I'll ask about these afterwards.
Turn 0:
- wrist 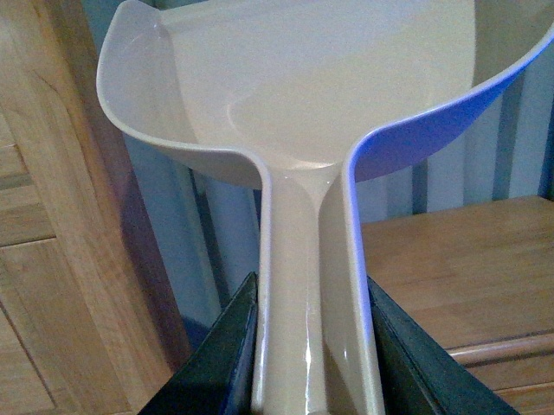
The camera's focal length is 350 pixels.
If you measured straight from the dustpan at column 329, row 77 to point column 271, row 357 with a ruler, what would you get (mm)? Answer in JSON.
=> {"answer_mm": 166}
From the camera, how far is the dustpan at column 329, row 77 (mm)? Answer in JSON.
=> {"answer_mm": 199}
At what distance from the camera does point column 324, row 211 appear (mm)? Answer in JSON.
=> {"answer_mm": 105}
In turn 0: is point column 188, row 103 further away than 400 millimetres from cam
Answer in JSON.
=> {"answer": false}
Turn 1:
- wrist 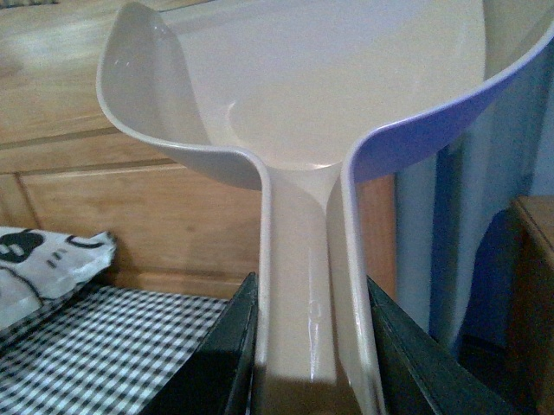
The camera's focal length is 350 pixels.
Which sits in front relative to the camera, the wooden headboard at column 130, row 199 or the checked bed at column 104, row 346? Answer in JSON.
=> {"answer": "checked bed"}
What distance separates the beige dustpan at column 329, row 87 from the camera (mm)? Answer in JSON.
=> {"answer_mm": 202}
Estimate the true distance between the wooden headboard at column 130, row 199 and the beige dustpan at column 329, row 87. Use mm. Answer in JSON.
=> {"answer_mm": 532}
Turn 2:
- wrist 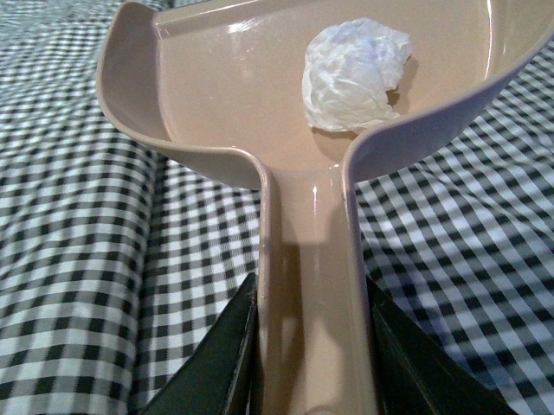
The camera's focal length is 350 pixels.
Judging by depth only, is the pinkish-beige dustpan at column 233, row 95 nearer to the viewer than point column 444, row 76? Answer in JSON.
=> {"answer": false}
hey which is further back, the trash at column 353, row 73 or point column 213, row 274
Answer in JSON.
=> {"answer": "point column 213, row 274"}
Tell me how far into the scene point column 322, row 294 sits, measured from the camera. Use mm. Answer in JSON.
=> {"answer_mm": 93}
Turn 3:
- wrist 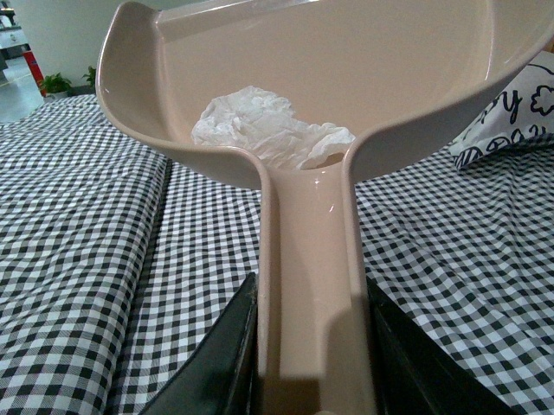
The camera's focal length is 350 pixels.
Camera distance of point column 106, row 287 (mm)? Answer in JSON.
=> {"answer_mm": 426}
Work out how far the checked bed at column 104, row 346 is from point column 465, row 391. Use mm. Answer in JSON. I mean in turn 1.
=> {"answer_mm": 565}
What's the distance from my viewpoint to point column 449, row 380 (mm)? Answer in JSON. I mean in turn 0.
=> {"answer_mm": 63}
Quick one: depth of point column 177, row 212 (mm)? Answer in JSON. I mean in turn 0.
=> {"answer_mm": 768}
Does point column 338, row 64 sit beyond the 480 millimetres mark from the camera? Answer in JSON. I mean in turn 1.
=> {"answer": false}
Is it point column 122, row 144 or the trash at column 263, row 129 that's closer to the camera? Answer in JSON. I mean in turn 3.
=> {"answer": "trash at column 263, row 129"}
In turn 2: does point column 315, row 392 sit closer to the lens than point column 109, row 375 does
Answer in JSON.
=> {"answer": true}
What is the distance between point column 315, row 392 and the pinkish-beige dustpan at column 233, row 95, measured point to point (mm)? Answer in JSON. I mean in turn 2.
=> {"answer_mm": 166}
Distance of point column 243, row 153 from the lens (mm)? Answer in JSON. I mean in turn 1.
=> {"answer_mm": 110}
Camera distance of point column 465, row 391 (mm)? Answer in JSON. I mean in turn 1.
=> {"answer_mm": 62}
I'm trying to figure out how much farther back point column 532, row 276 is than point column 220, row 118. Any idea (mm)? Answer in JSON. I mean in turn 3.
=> {"answer_mm": 257}
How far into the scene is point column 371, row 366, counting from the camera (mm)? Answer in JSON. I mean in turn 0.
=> {"answer_mm": 71}
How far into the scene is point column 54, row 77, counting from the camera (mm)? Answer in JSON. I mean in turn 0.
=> {"answer_mm": 249}
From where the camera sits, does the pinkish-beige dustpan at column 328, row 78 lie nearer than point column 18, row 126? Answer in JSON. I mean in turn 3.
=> {"answer": true}
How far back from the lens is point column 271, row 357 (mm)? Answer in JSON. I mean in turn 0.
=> {"answer_mm": 79}
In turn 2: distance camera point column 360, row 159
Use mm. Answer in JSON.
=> {"answer_mm": 106}
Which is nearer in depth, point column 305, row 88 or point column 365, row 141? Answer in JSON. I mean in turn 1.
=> {"answer": "point column 365, row 141"}
